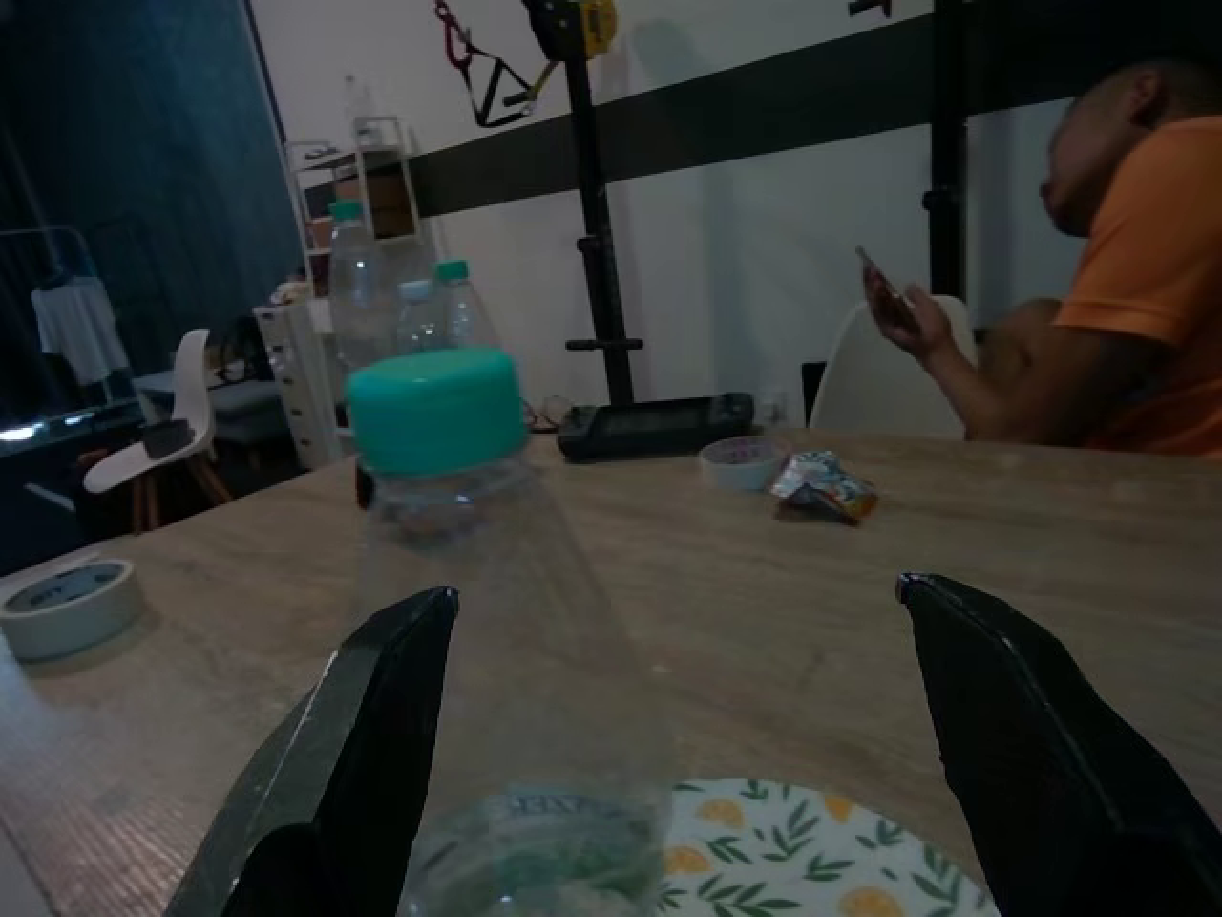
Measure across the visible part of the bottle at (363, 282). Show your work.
Real span ≈ 4.7 cm
Edges: (332, 289), (382, 278)
Span in pixels = √((382 − 332)² + (289 − 278)²) = 51 px
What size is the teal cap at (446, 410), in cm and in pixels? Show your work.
Real span ≈ 2.8 cm
Edges: (351, 427), (518, 398)
Span in pixels = √((518 − 351)² + (427 − 398)²) = 169 px
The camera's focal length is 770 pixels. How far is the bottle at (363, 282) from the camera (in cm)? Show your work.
Depth = focal length × real span / span in pixels = 770 × 4.7 / 51 = 71.0 cm
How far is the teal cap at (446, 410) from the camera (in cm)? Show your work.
Depth = focal length × real span / span in pixels = 770 × 2.8 / 169 = 12.8 cm
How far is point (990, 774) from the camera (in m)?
0.085
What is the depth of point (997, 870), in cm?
8.2
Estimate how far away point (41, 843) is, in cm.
31.6
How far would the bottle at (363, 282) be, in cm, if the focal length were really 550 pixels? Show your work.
Depth = focal length × real span / span in pixels = 550 × 4.7 / 51 = 50.7 cm
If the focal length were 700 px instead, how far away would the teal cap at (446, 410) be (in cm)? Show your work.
Depth = focal length × real span / span in pixels = 700 × 2.8 / 169 = 11.6 cm
